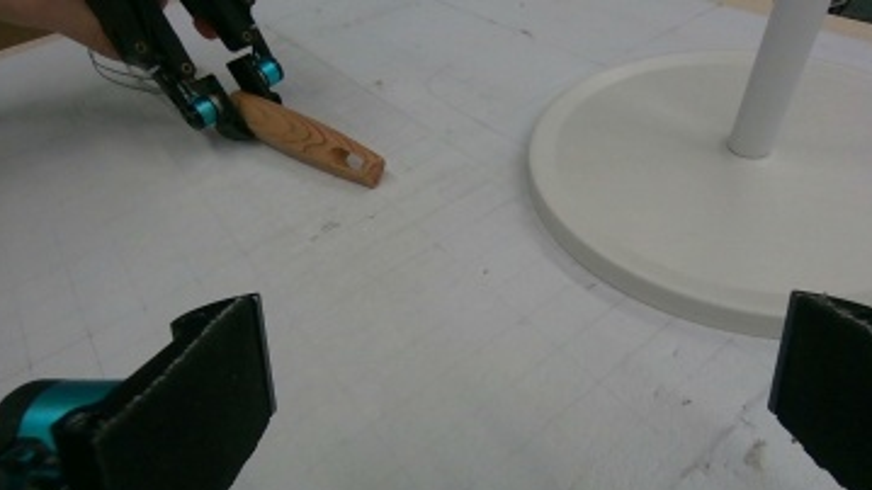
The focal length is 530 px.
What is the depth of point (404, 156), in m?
0.291
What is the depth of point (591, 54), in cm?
35.3
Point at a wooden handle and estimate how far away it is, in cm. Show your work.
Position in the image: (282, 127)
Endpoints: (297, 156), (314, 118)
Apparent span = sqrt((314 - 297)**2 + (156 - 118)**2) = 42 px
Real span ~ 2.2 cm
Depth = focal length * real span / apparent span = 530 * 2.2 / 42 = 27.8 cm
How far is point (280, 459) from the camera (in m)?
0.175
